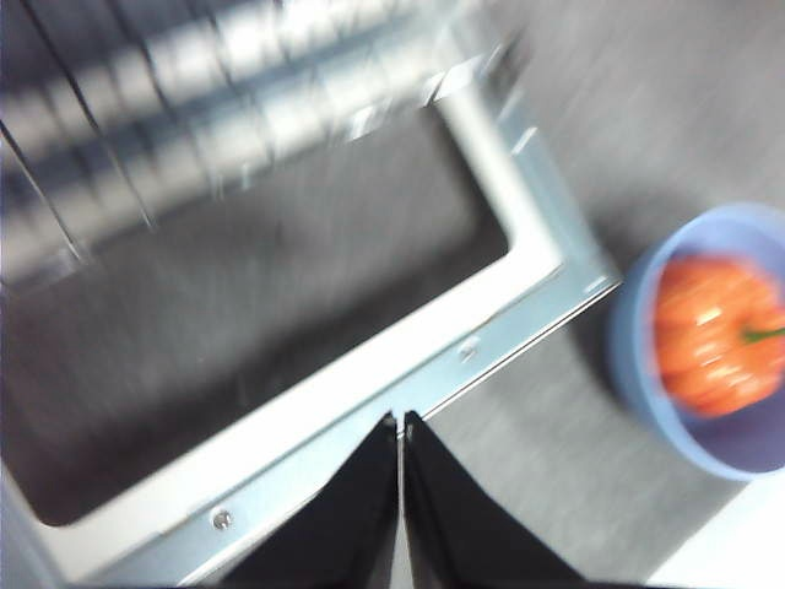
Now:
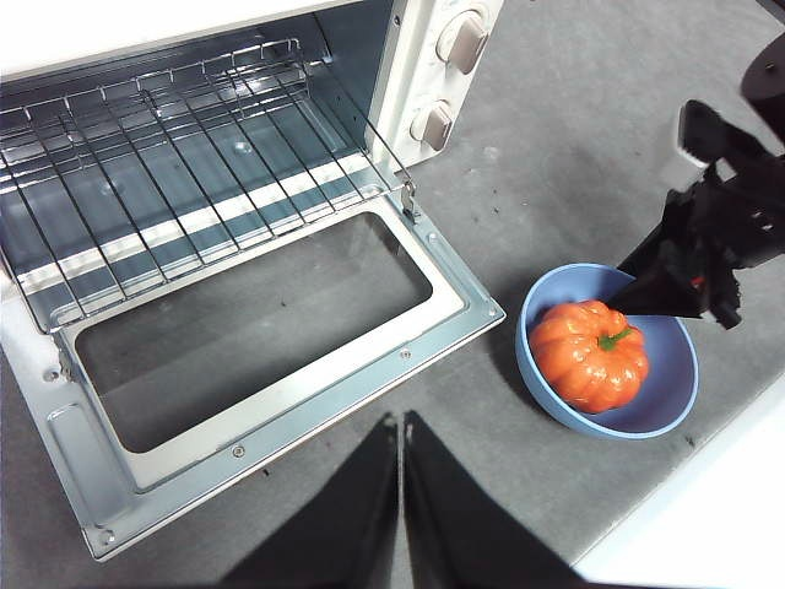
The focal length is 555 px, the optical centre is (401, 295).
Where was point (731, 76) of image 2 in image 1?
out of view
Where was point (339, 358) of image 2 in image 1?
[374, 359]
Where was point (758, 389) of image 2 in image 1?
out of view
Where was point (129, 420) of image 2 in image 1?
[46, 430]
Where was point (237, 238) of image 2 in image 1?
[210, 135]
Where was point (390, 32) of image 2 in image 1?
out of view
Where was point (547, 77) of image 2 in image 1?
out of view
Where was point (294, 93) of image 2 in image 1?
out of view
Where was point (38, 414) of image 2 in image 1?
out of view
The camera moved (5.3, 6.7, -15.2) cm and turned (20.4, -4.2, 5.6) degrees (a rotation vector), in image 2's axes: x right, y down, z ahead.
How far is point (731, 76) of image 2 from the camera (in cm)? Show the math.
Same point in image 1: out of view, so can't triangulate
Estimated depth ≈ 71.4 cm
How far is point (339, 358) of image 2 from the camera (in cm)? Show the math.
Same point in image 1: (374, 359)
Lens distortion: small
Corrected for the turn = (374, 359) rotated by (-20.4, 4.2, -5.6) degrees = (432, 578)
Parallax in y = 578 - 358 = 220 px
Pixels from centre = 578 - 295 = 283 px
Depth = (focal length · move down - pixels from centre · move ahead) / parallax = (555 · 6.7 - 283 · (-15.2)) / 220 = (3718.5 - (-4301.6)) / 220 = 8020.1 / 220 = 36.5 cm
